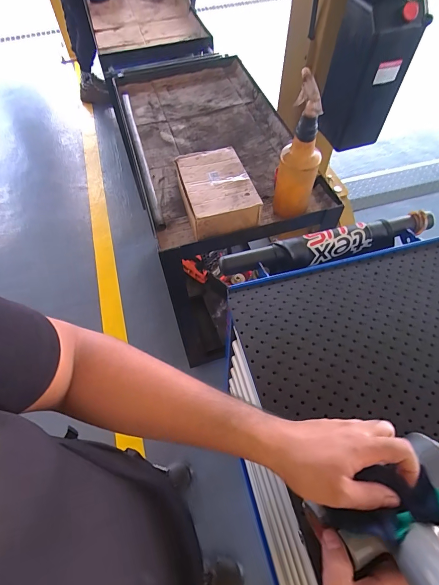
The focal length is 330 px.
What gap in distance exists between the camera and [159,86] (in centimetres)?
120.0

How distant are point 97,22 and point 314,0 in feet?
3.808

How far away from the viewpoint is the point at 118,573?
0.233 metres

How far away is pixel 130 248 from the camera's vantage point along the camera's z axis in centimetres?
194.1

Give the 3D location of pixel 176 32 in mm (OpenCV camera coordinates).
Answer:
(-186, -1123, 1415)

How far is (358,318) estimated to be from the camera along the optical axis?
489mm

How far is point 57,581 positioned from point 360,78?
1.271 metres

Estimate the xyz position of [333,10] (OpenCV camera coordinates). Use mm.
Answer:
(362, -895, 1053)

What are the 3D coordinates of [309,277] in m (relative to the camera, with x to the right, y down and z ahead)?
(0.147, -0.024, 0.545)

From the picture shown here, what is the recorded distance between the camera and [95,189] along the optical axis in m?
2.154

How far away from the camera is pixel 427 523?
0.973ft

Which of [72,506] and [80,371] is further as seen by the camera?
[80,371]

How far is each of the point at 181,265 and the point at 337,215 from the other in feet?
2.846

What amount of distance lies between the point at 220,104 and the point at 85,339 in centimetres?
104.0

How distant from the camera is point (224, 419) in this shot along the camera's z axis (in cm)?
33.0

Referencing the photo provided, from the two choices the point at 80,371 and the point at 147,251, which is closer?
the point at 80,371

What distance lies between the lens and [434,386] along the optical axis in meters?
0.441

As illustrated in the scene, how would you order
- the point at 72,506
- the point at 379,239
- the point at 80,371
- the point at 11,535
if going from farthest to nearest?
the point at 379,239, the point at 80,371, the point at 72,506, the point at 11,535

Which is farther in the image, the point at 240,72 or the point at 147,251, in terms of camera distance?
the point at 147,251

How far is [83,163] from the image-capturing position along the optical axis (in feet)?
7.654

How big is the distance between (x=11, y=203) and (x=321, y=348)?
2252 mm

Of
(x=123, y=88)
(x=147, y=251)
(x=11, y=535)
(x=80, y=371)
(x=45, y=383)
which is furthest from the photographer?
(x=147, y=251)

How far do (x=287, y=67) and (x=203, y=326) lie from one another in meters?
1.178
